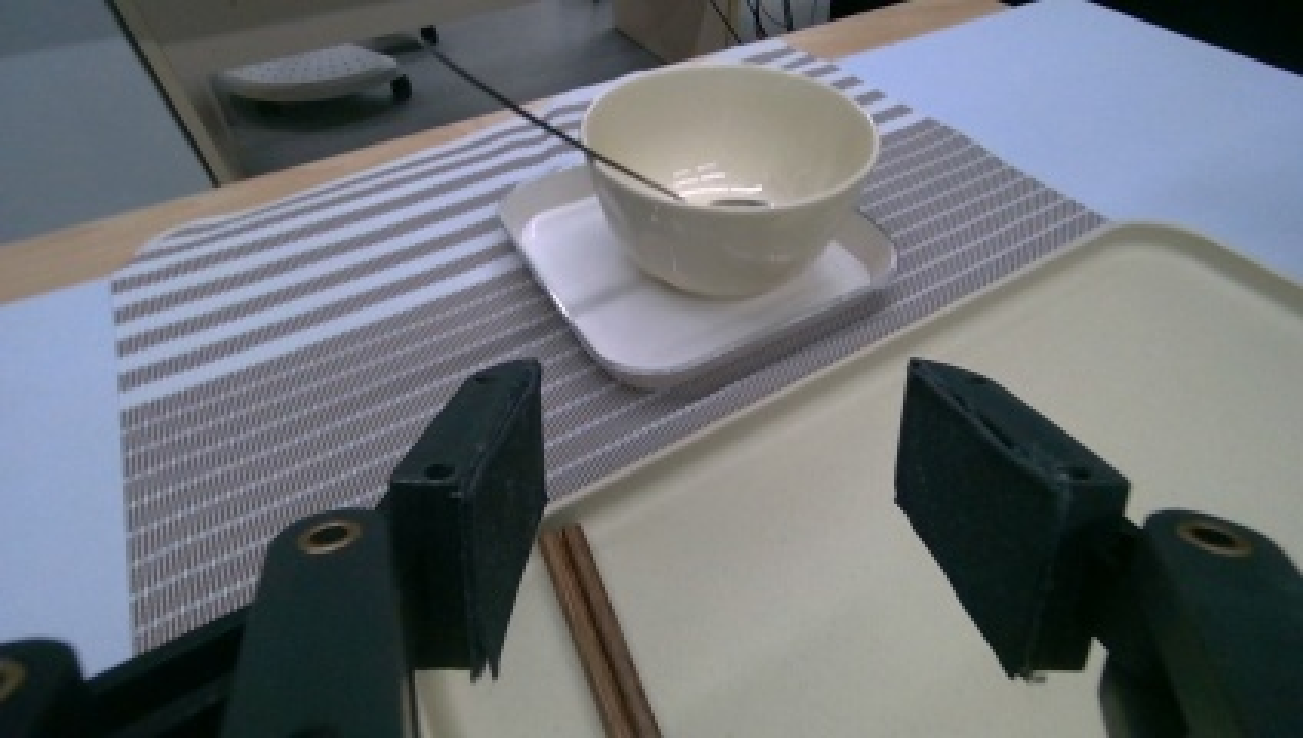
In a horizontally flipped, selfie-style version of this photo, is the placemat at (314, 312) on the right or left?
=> Right.
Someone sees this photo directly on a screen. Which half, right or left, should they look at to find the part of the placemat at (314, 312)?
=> Left.
